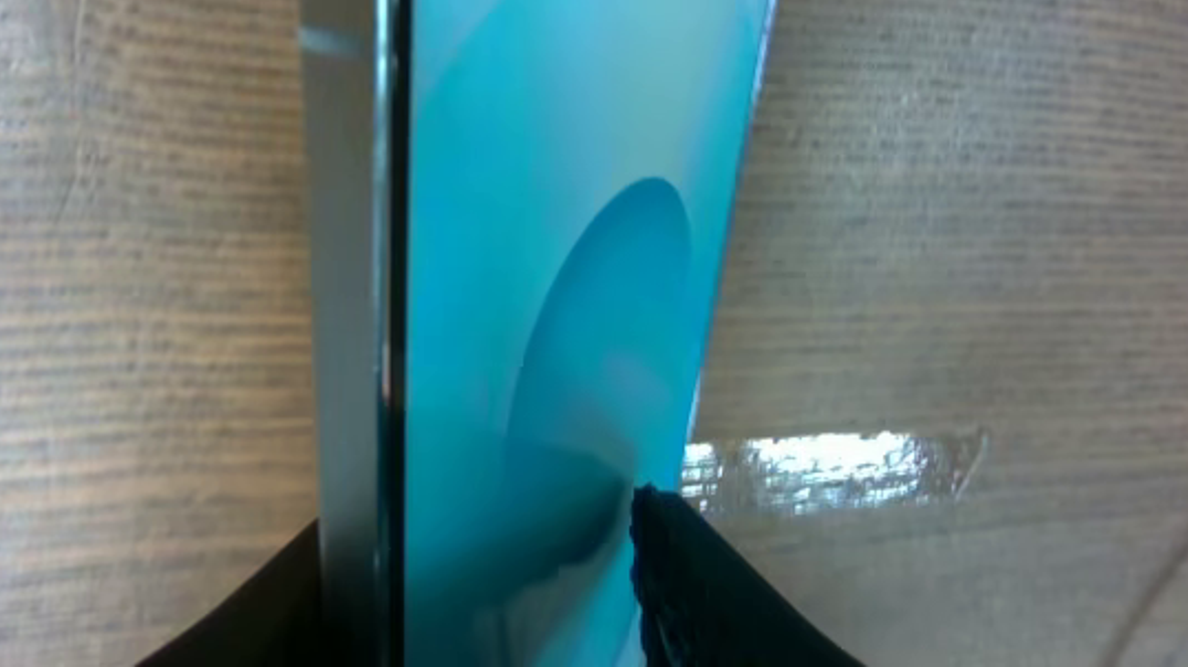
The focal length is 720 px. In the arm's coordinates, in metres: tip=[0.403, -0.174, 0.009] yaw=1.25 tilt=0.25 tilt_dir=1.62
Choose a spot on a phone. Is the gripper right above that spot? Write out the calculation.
Phone: pixel (539, 5)
Spot straight below the gripper: (517, 526)
Error right in the picture: about 0.002 m
Error up in the picture: about 0.065 m
Picture right, in the arm's axes = (cos(yaw), sin(yaw)) = (cos(1.25), sin(1.25)) = (0.315, 0.949)
Picture up, in the arm's axes = (-sin(yaw), cos(yaw)) = (-0.949, 0.315)
Move = error right * picture right + error up * picture up = 0.002 * (0.315, 0.949) + 0.065 * (-0.949, 0.315) = (-0.061, 0.022) m
Goal = tip + move = (0.403, -0.174) + (-0.061, 0.022) = (0.342, -0.152) m
Distance to move = sqrt((-0.061)^2 + 0.022^2) = 0.065 m
Lined up (within 0.02 m)? 0.065 >= 0.02, so no
